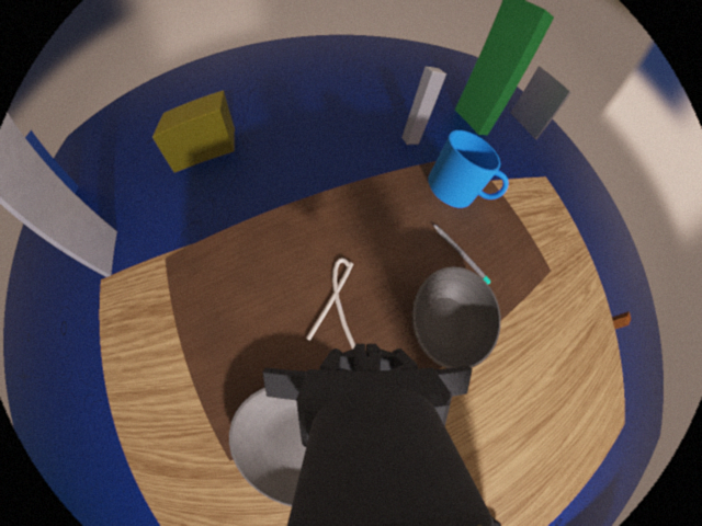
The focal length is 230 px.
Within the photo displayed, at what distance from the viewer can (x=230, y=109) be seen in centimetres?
149.2

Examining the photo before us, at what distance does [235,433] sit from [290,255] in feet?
0.754

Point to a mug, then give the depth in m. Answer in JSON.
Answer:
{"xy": [462, 174], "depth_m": 0.296}

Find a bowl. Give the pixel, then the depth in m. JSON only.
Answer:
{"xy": [456, 318], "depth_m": 0.283}

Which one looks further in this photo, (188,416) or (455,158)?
(455,158)

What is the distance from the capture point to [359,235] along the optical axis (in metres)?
0.320

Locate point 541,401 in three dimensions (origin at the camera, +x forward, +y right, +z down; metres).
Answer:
(0.244, 0.312, 0.228)

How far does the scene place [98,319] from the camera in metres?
0.769

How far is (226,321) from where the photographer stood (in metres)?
0.257

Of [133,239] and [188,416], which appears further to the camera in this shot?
[133,239]

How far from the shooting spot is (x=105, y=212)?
102.9 cm

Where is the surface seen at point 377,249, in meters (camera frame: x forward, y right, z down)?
(0.314, 0.036, -0.019)

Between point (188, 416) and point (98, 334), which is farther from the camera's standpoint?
point (98, 334)

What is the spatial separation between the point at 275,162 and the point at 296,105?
703mm

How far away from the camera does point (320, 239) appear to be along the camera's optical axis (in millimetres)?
311

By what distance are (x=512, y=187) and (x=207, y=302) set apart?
0.601 m

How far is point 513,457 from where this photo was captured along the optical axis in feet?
0.679

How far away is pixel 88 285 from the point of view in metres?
0.823

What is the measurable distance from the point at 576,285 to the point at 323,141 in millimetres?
1485

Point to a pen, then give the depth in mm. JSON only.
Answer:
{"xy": [463, 254], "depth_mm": 318}
